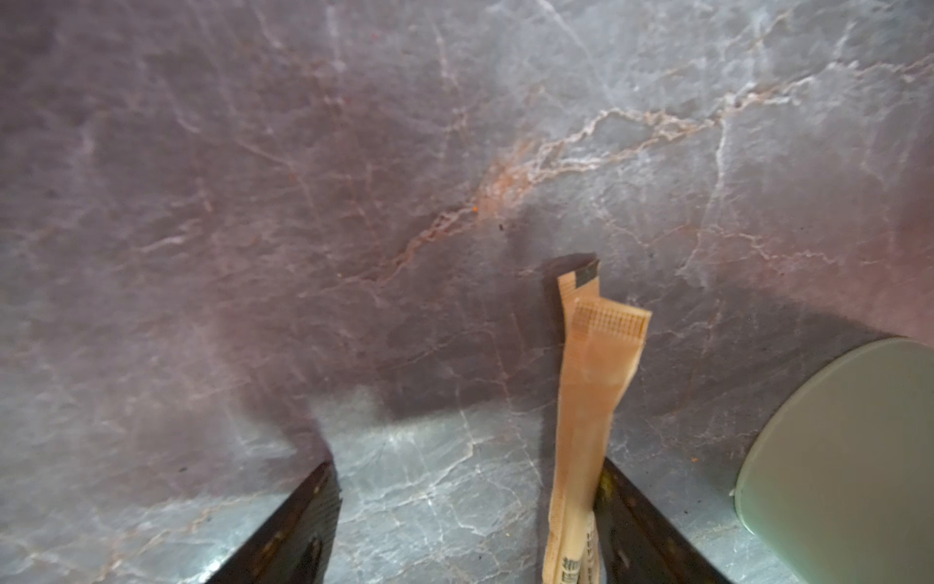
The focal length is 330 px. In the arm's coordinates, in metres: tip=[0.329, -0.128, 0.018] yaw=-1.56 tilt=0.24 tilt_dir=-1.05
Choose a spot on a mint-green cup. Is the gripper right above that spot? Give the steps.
Mint-green cup: at (835, 485)
Where the gripper would land: (458, 452)
Offset right in the image ≈ 0.125 m
Offset up in the image ≈ -0.017 m
Image right, in the arm's axes = (cos(yaw), sin(yaw)) = (cos(-1.56), sin(-1.56)) = (0.011, -1.000)
Image up, in the arm's axes = (-sin(yaw), cos(yaw)) = (1.000, 0.011)
Move = offset right * image right + offset up * image up = 0.125 * (0.011, -1.000) + (-0.017) * (1.000, 0.011) = (-0.016, -0.125) m
Target = tip + move = (0.329, -0.128) + (-0.016, -0.125) = (0.313, -0.253) m
Length of the move = sqrt((-0.016)^2 + (-0.125)^2) = 0.126 m
Lined up (within 0.02 m)? 0.126 >= 0.02, so no
